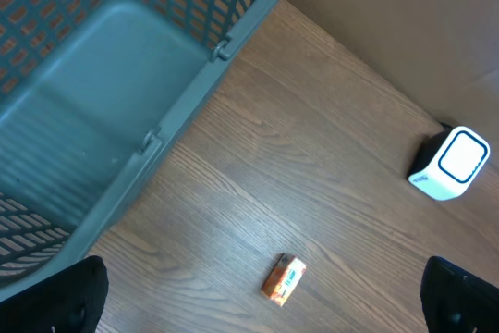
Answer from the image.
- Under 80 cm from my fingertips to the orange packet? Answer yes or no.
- Yes.
